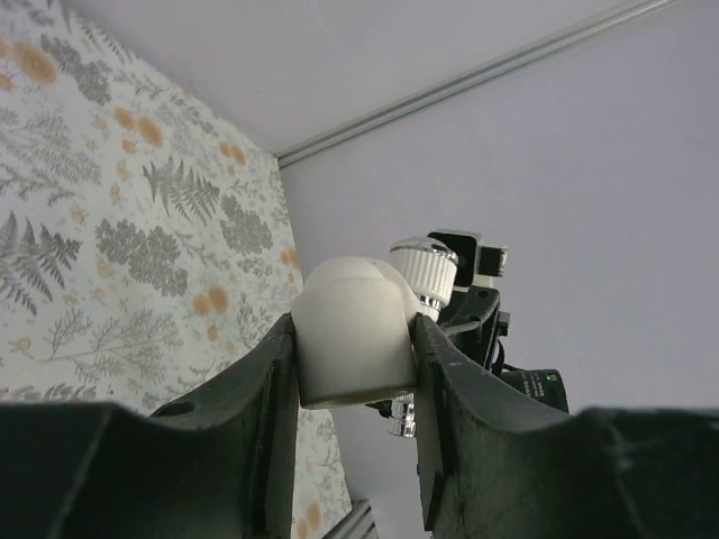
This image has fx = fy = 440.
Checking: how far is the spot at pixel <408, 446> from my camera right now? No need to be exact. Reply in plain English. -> It's roughly 826 mm from the lens.
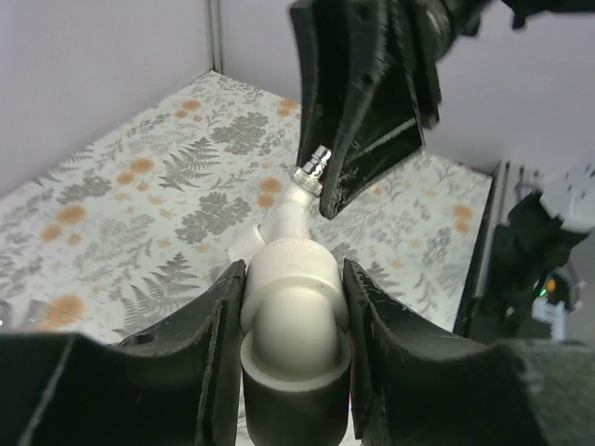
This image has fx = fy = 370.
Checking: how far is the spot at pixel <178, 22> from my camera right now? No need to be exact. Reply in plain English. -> It's roughly 777 mm from the lens.
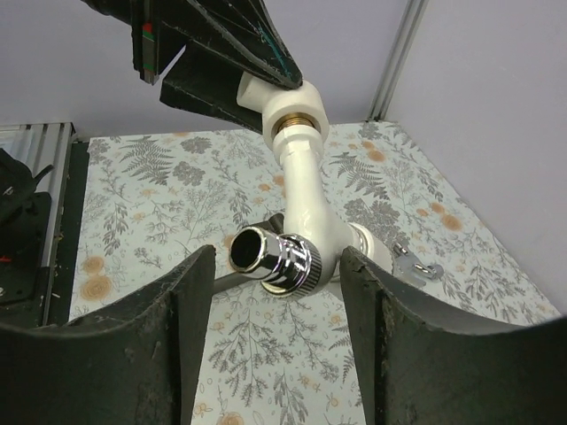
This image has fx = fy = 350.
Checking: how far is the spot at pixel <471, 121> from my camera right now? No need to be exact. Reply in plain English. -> It's roughly 662 mm from the lens.
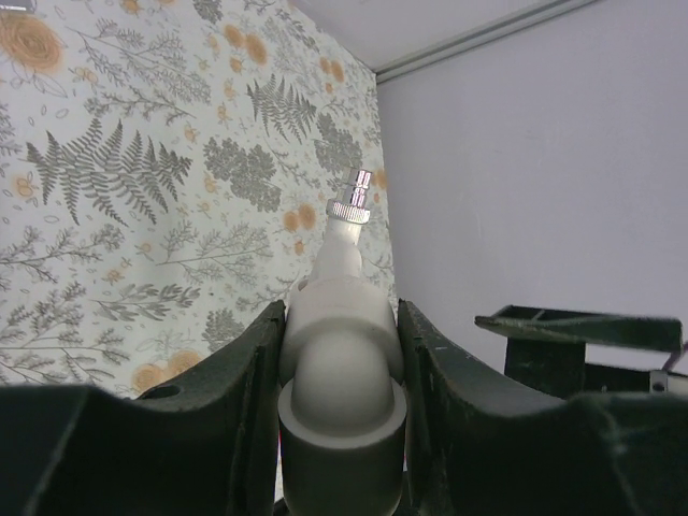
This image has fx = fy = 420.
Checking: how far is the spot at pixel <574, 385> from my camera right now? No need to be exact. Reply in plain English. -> It's roughly 272 mm from the lens.
